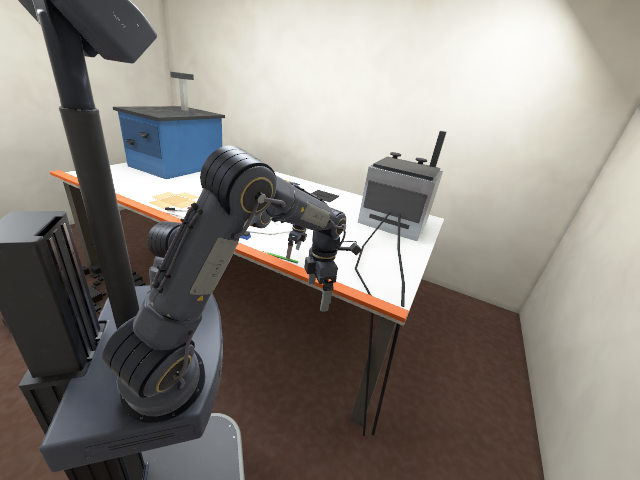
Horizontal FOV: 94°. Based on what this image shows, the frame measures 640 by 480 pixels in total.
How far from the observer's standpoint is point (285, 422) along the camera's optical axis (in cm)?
156.5

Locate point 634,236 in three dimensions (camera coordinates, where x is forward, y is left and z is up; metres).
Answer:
(1.446, -1.530, 0.017)

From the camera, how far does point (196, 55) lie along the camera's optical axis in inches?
125.78

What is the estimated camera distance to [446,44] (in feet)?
7.138

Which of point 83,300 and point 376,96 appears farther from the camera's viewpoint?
point 376,96

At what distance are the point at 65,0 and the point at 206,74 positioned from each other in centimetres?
332.2

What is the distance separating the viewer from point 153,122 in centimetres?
208.9

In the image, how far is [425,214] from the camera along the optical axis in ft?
5.759

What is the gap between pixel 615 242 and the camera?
158.4cm

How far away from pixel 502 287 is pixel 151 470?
2.744 meters

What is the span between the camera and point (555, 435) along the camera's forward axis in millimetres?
1512

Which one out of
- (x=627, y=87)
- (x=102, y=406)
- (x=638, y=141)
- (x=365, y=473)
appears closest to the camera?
(x=102, y=406)

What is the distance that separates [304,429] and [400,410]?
22.23 inches

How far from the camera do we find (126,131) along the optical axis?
2251 millimetres

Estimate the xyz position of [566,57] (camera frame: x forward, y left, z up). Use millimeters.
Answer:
(1917, -1590, 1177)

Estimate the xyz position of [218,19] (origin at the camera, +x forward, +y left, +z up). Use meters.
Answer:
(2.925, 0.999, 2.170)

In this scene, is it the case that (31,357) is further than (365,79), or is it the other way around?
(365,79)

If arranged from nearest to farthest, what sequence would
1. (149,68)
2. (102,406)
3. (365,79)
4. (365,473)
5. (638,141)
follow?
(102,406)
(365,473)
(638,141)
(365,79)
(149,68)

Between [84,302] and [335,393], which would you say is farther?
[335,393]

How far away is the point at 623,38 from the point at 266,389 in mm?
2965

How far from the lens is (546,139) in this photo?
6.937 feet

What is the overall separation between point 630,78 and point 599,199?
0.742 meters

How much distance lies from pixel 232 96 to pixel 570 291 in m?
3.390
